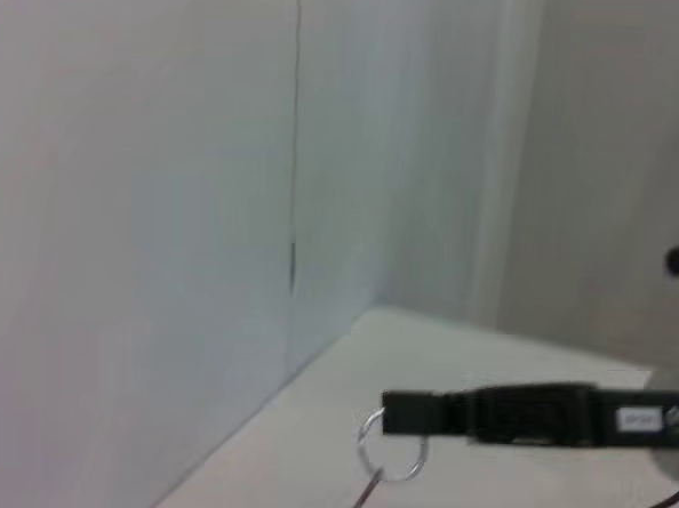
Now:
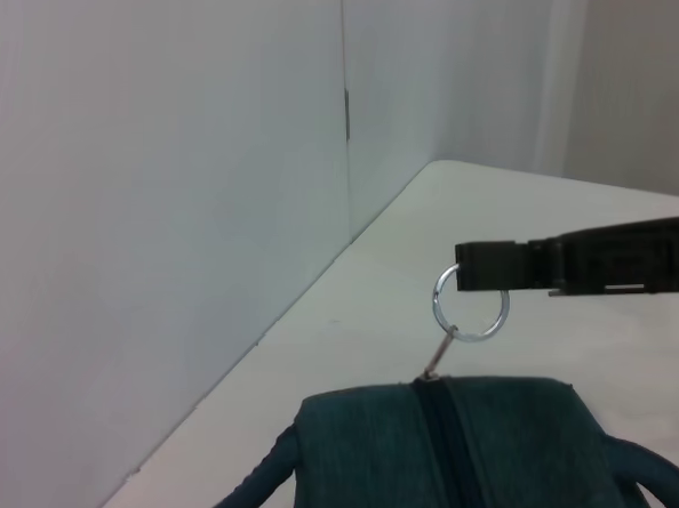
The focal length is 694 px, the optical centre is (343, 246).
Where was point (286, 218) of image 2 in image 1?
[227, 353]
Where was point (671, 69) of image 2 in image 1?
[590, 239]
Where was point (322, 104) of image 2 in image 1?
[271, 250]
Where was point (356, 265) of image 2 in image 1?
[290, 403]
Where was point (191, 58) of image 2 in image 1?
[157, 205]
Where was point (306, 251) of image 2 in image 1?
[244, 387]
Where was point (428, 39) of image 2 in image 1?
[370, 199]
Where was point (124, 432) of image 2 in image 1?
out of view
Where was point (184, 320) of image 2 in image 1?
[119, 448]
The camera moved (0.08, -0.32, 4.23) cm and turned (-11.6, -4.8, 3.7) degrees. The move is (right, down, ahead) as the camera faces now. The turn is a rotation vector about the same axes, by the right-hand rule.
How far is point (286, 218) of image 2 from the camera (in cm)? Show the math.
Match in image 1: (227, 353)
Lens distortion: small
Without the rotation = (227, 353) rotated by (11.6, 4.8, -3.7) degrees = (290, 217)
Disparity in x = 290 - 286 = 4 px, too small to triangulate
Depth ~ 52.8 cm
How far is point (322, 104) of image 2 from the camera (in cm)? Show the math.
Match in image 1: (271, 250)
Lens distortion: small
Without the rotation = (271, 250) rotated by (11.6, 4.8, -3.7) degrees = (325, 111)
Disparity in y = 111 - 104 = 7 px, too small to triangulate
Depth ~ 53.6 cm
